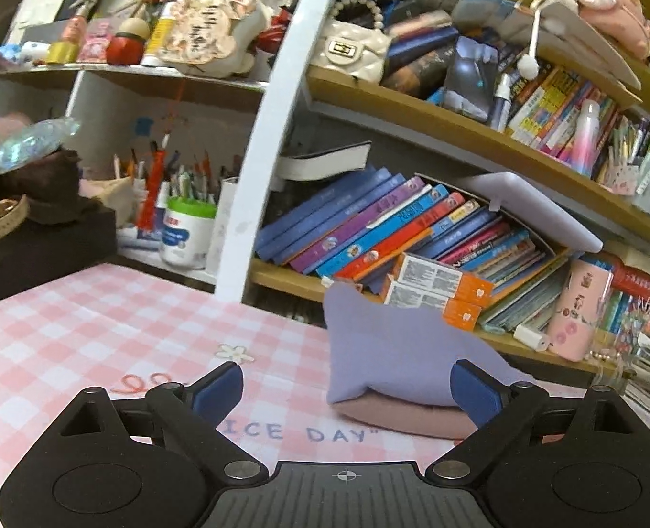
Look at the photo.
Input: What distance is the checked tablecloth at 85,331 from the camera at (millimeters)? Reply in plain English.
Output: The z-distance from the camera to the checked tablecloth at 85,331 is 264 mm.
Input: depth of pixel 207,434
Measure in millimeters. Reply in plain English.
Output: As far as I can tell, pixel 207,434 is 71 mm from the camera.
Input: Depth comparison between pixel 478,150 and pixel 195,26: which is farther? Reply in plain English.
Output: Of pixel 478,150 and pixel 195,26, the one farther from the camera is pixel 478,150.
Input: Work out which of pixel 394,416 and the pink cup at 579,317 is closer to the camera. Reply in plain English.
Output: Between pixel 394,416 and the pink cup at 579,317, the lens is nearest to pixel 394,416.
Input: How far does the checked tablecloth at 85,331 sit from the pink cup at 579,317 (millimeters)? Reply in plain English.
Output: A straight line from the pink cup at 579,317 to the checked tablecloth at 85,331 would be 644 mm long.
